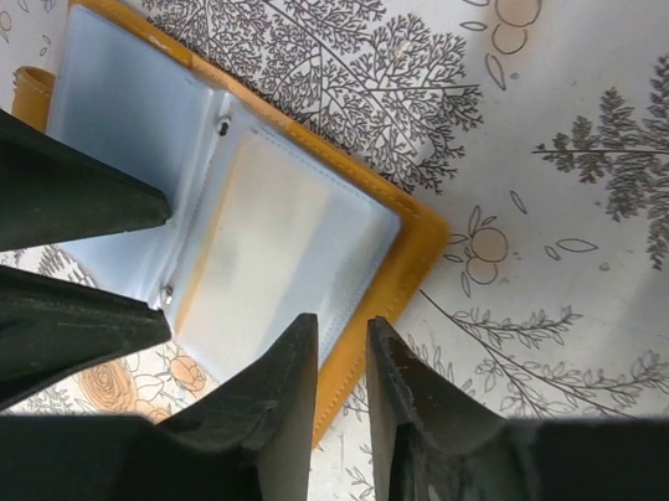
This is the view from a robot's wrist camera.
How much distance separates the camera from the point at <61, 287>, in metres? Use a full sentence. The point at <61, 287> has a depth from the camera of 0.138 m.
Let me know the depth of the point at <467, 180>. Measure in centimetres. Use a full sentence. In camera coordinates, the point at <467, 180> has a depth of 14.4 cm.
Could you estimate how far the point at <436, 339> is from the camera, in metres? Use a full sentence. In camera coordinates, the point at <436, 339> has a depth of 0.160 m.
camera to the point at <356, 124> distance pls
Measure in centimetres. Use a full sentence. Looking through the camera, the point at <356, 124> is about 15.5 cm away.
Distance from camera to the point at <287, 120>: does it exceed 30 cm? no
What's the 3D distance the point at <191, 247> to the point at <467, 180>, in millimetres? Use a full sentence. The point at <191, 247> and the point at <467, 180> are 101 mm apart.
